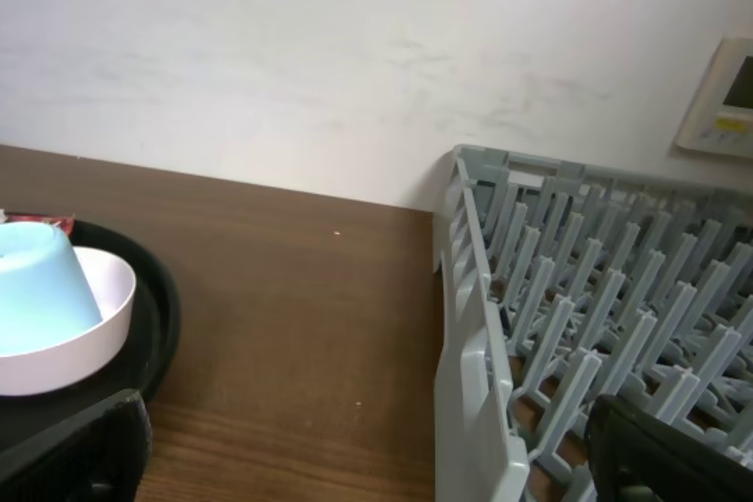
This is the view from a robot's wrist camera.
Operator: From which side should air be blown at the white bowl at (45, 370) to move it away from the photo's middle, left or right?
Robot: Right.
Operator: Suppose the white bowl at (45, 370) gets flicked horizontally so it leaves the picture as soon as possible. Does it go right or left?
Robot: Left.
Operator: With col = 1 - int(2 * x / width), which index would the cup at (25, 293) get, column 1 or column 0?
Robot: Column 1.
